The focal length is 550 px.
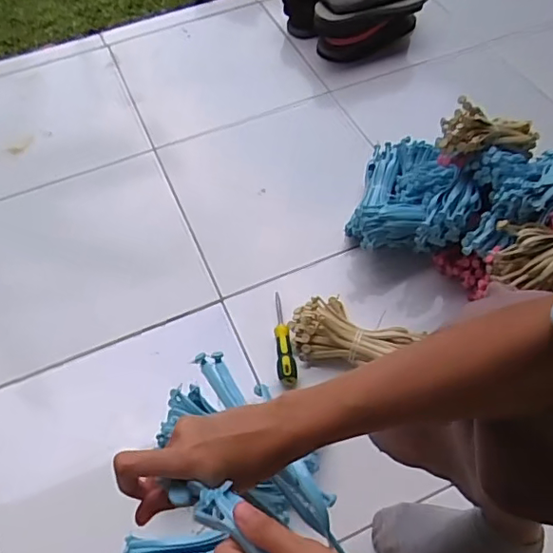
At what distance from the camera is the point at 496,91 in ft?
4.21

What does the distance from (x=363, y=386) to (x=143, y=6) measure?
1.83 m

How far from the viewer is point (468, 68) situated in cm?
120.7

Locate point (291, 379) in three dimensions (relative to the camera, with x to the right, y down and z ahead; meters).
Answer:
(0.021, 0.146, 0.776)

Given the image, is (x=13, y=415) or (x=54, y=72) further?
(x=54, y=72)

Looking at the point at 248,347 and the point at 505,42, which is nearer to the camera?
the point at 248,347

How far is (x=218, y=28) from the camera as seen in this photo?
130.5 cm

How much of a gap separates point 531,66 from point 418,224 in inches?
26.54

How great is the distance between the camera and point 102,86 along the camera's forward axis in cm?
120.0

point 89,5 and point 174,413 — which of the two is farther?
point 89,5

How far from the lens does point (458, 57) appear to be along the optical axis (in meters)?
1.19

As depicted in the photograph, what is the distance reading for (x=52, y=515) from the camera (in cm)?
74.7

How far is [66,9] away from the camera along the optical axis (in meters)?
1.79

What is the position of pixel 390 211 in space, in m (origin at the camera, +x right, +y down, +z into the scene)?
(0.175, -0.099, 0.834)

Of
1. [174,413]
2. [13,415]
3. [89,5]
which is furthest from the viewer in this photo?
[89,5]

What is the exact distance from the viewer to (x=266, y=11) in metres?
1.28

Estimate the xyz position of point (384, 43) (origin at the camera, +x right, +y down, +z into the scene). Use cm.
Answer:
(23.3, -50.5, 118.3)

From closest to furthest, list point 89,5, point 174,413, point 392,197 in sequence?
point 174,413, point 392,197, point 89,5

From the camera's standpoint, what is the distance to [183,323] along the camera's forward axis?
87.1cm

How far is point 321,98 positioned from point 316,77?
0.11 m

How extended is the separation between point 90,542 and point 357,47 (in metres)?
1.03

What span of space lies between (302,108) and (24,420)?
2.623ft

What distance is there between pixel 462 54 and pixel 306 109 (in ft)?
1.17
